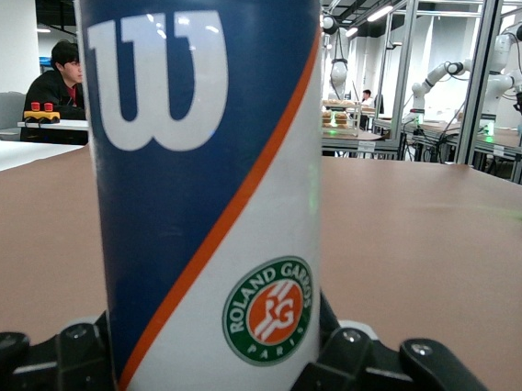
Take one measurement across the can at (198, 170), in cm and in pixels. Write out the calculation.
True span ~ 6.0 cm
Edges: (96, 170), (319, 170)
Apparent span = 319 - 96 = 223 px
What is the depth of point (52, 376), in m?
0.101
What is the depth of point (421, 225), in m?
0.537
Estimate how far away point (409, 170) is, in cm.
98.4
